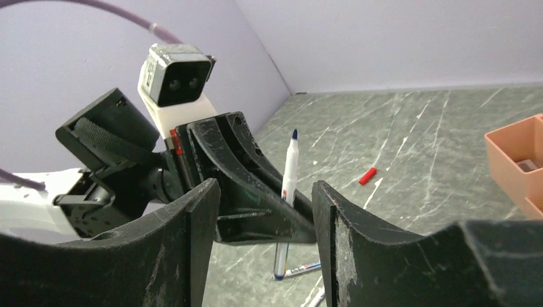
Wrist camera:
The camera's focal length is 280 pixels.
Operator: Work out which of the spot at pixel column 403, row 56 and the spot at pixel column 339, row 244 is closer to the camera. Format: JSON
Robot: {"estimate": "spot at pixel column 339, row 244"}
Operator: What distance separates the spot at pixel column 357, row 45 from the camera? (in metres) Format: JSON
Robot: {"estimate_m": 0.720}
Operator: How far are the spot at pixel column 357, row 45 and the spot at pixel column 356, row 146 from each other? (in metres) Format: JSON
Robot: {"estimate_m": 0.279}
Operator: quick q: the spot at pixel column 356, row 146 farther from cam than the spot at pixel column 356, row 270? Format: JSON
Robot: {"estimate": true}
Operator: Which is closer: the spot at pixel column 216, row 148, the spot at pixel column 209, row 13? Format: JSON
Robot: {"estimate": "spot at pixel column 216, row 148"}
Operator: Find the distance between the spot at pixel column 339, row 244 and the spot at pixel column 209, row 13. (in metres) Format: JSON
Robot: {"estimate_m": 0.885}
